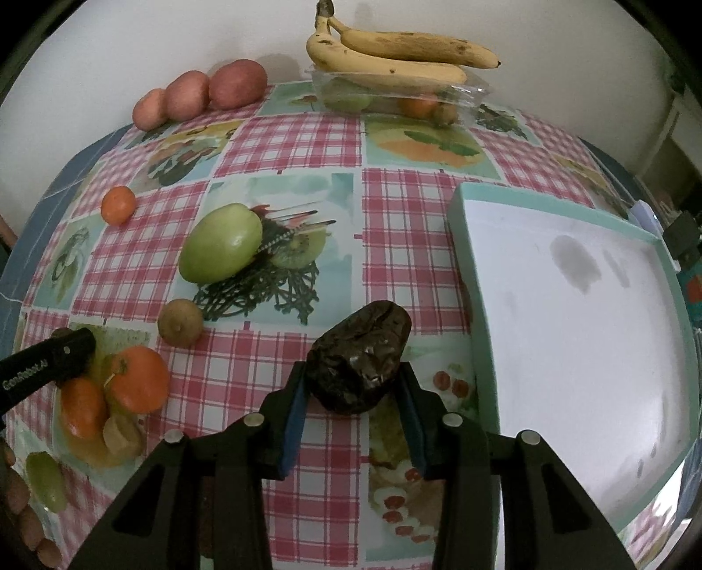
* **the surface at (275, 495) depth from viewpoint:** 10.0 centimeters
* **the surface at (250, 418) camera distance:** 7.7 centimeters
* **the surface at (478, 208) distance from lens:** 15.3 centimeters
* **the surface at (198, 346) depth:** 13.1 centimeters
